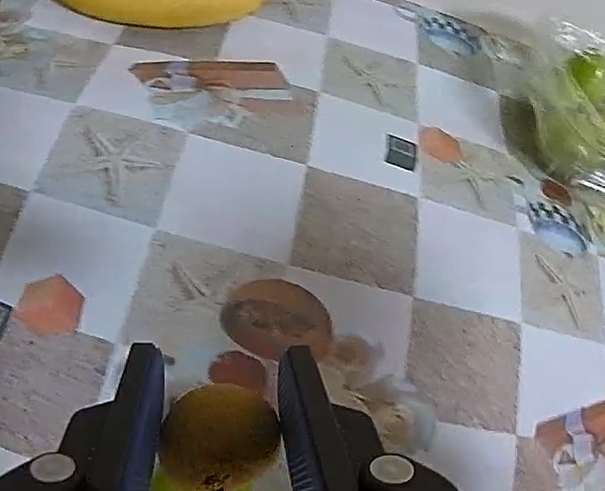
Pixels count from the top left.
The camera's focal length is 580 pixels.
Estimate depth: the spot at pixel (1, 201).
Around 26.0 cm.
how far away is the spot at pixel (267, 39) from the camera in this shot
Around 36.8 cm.
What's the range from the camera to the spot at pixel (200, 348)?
Around 25.3 cm.
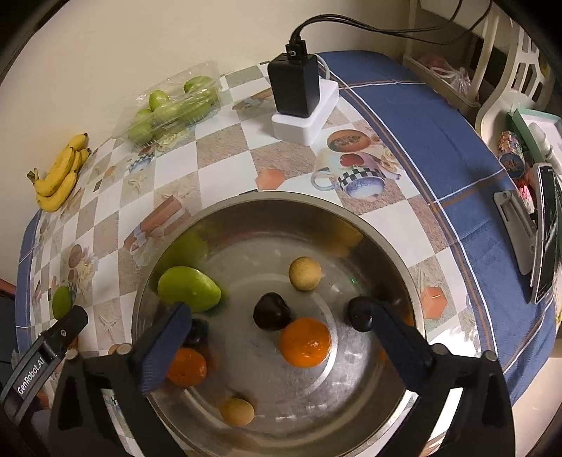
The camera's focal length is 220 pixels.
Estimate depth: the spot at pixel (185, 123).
Around 26.9 cm.
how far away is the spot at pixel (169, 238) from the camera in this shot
Around 17.5 cm.
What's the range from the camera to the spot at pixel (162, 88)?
Around 27.9 cm.
